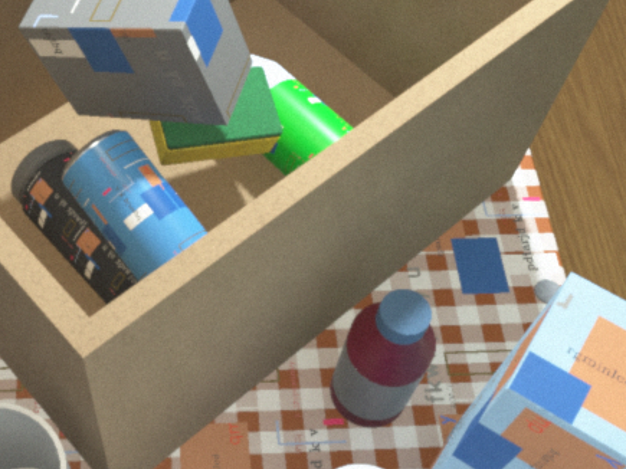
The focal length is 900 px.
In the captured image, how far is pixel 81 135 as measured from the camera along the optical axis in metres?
0.71

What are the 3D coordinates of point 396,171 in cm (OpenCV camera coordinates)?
(4.6, -3.5, 51.7)

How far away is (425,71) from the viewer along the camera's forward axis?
2.380 ft

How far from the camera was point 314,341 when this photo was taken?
2.107 feet

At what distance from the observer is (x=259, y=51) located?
0.78 metres

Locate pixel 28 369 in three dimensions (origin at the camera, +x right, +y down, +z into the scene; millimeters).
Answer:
(-174, 82, 530)

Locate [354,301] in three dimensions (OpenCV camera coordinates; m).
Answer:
(0.029, 0.048, 0.653)

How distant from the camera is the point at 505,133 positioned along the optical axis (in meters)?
0.63

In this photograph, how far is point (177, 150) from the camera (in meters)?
0.62

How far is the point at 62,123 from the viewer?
2.349ft

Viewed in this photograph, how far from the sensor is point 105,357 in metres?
0.40

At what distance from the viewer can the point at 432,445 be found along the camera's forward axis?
2.008 feet
